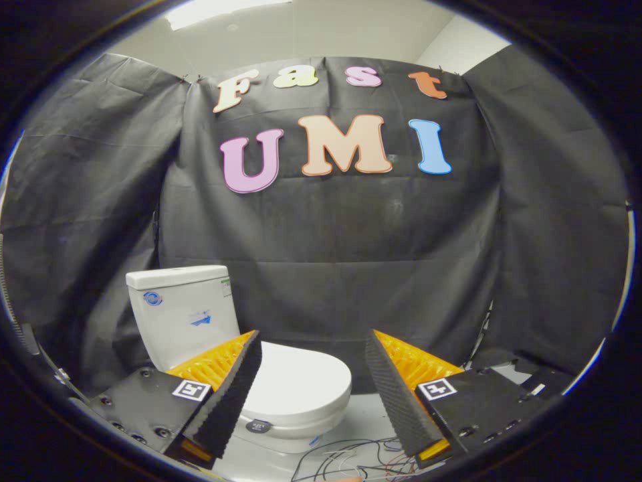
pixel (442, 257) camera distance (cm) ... 77.8
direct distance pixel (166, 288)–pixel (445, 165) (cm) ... 110.3
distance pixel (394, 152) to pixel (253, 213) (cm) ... 62.0
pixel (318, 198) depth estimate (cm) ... 79.4
